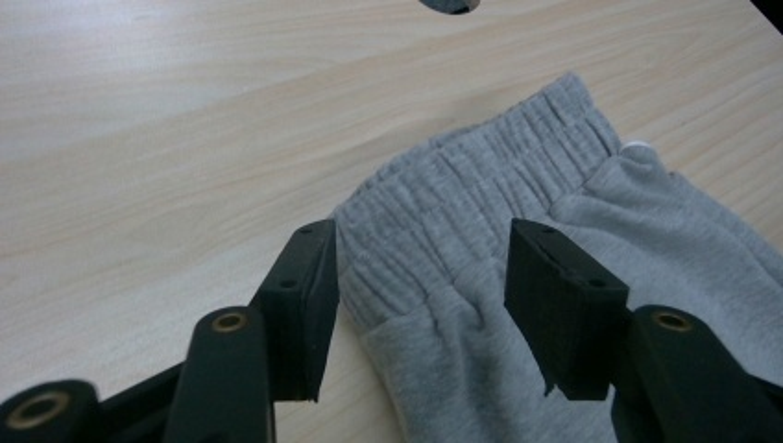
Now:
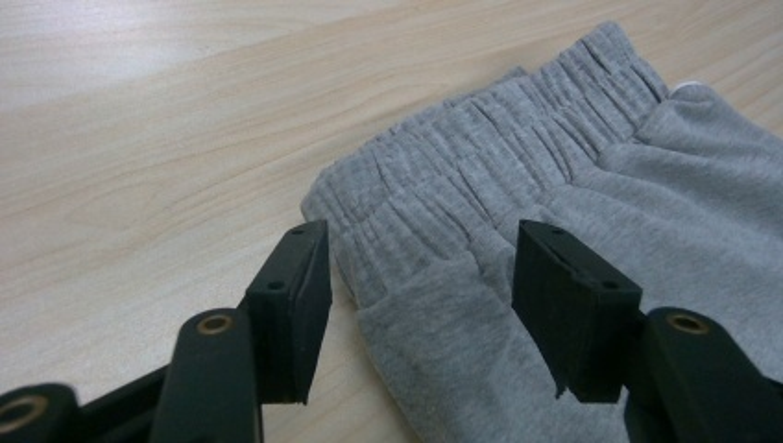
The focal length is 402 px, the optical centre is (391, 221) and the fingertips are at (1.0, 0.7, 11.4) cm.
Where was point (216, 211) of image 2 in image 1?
[256, 231]
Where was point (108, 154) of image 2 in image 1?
[162, 180]
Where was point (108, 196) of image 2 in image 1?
[163, 217]
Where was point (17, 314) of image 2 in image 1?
[92, 317]
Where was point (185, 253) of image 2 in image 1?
[229, 268]
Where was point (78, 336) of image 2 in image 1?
[142, 337]
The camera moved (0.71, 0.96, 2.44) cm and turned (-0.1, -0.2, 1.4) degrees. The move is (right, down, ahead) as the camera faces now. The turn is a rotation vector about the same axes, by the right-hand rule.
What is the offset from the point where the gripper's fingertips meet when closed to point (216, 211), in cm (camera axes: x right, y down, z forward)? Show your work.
In image 1: (256, 231)
Lens distortion: small
With the camera's turn undone = (256, 231) rotated by (0.1, 0.2, -1.4) degrees = (258, 234)
Shift in x = 258 - 216 = 42 px
Pixels from centre = 258 - 391 = -133 px
Depth = (focal length * move right - pixels from centre * move ahead) / shift = (402 * 0.71 - (-133) * 2.44) / 42 = (285.42 - (-324.52)) / 42 = 609.94 / 42 = 14.5 cm
Right of the camera = (x - centre x) * depth / focal length = (216 - 391) * 14.5 / 402 = -6.3 cm
Down from the camera = (y - centre y) * depth / focal length = (211 - 221) * 14.5 / 402 = -0.4 cm
From the fingertips = (right, down, depth) - fingertips = (-6.3, -0.4, 14.5) - (1.0, 0.7, 11.4) = (-7.3, -1.1, 3.1) cm
Between the fingers? no
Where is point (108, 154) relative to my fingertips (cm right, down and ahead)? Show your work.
In image 1: (162, 180)
Lens distortion: small
With the camera's turn undone = (162, 180) rotated by (0.1, 0.2, -1.4) degrees = (163, 185)
Shift in x = 163 - 108 = 55 px
Pixels from centre = 163 - 391 = -228 px
Depth = (focal length * move right - pixels from centre * move ahead) / shift = (402 * 0.71 - (-228) * 2.44) / 55 = (285.42 - (-556.32)) / 55 = 841.74 / 55 = 15.3 cm
Right of the camera = (x - centre x) * depth / focal length = (108 - 391) * 15.3 / 402 = -10.8 cm
Down from the camera = (y - centre y) * depth / focal length = (154 - 221) * 15.3 / 402 = -2.6 cm
From the fingertips = (right, down, depth) - fingertips = (-10.8, -2.6, 15.3) - (1.0, 0.7, 11.4) = (-11.8, -3.3, 3.9) cm
Between the fingers? no
